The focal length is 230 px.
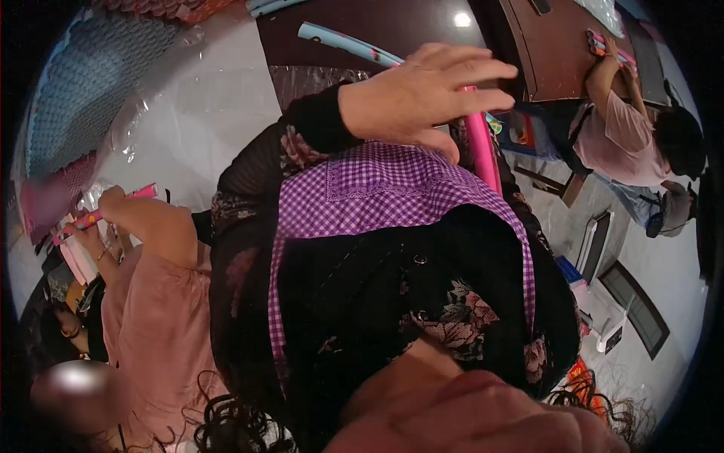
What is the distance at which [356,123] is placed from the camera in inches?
7.12

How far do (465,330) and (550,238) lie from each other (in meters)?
2.367

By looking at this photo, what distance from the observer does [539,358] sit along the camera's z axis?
0.103 metres

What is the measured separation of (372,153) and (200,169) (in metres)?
0.555

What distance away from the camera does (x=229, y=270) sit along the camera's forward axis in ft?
0.669

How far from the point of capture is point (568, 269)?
1726 mm

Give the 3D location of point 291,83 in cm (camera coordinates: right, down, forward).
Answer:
(-15.9, -32.6, 43.5)

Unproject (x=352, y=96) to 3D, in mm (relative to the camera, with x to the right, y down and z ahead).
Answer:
(-8, -112, 175)

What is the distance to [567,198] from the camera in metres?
0.980

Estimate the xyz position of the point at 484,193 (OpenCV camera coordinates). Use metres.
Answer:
(0.118, -0.032, 0.200)

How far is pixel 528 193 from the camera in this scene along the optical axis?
143.0 centimetres

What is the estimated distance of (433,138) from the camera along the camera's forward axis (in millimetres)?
199

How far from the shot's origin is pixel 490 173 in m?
0.240

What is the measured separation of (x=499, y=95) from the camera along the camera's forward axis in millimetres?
149
